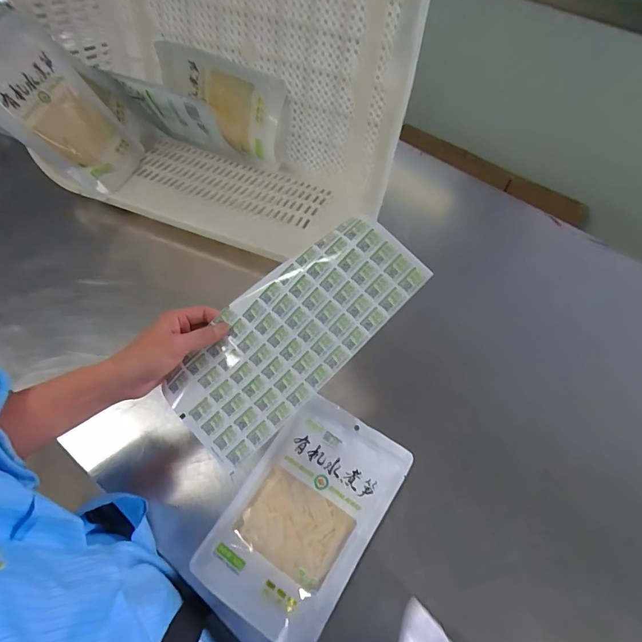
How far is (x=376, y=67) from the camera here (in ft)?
2.024

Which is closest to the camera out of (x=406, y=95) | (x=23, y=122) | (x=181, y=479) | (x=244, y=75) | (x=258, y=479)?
(x=406, y=95)

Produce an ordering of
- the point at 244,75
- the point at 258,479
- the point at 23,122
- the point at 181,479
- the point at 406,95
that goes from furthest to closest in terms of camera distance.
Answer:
the point at 244,75 > the point at 23,122 > the point at 181,479 > the point at 258,479 > the point at 406,95

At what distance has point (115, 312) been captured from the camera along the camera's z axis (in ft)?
2.137

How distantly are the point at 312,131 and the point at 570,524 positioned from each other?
28.34 inches

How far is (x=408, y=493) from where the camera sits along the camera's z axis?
0.566m

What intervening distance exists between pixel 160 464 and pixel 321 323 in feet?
1.087

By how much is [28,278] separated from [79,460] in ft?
1.078

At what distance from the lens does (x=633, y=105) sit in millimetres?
1115

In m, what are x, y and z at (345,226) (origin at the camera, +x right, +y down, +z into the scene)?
(0.026, -0.104, 0.449)

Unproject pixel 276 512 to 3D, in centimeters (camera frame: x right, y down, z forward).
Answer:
(-5.3, 22.6, 48.0)

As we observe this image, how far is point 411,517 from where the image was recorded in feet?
1.795

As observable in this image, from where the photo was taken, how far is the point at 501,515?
1.742ft

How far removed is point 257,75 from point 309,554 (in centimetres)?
74.1

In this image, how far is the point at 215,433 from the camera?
1.401ft

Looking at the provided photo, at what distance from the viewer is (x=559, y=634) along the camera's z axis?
46.1cm

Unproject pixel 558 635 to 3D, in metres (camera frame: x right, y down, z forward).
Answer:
(0.268, 0.356, 0.462)

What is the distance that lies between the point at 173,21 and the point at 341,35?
0.352 m

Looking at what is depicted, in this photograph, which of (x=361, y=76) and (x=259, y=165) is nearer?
(x=361, y=76)

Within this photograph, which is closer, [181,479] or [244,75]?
[181,479]

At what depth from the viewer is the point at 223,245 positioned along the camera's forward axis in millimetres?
701

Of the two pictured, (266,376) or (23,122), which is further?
(23,122)

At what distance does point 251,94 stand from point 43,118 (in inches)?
13.21
